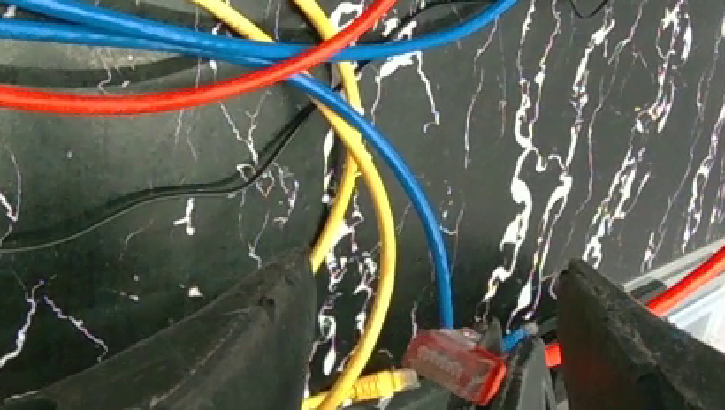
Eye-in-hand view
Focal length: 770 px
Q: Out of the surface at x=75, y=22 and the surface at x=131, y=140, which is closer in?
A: The surface at x=75, y=22
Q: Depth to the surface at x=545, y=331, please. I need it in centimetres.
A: 53.6 centimetres
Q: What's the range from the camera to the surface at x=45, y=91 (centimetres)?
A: 24.8 centimetres
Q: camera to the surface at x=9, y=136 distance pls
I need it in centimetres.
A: 24.8 centimetres
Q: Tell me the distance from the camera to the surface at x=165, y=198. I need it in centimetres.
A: 29.3 centimetres
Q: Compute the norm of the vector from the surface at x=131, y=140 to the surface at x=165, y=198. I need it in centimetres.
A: 2.8 centimetres
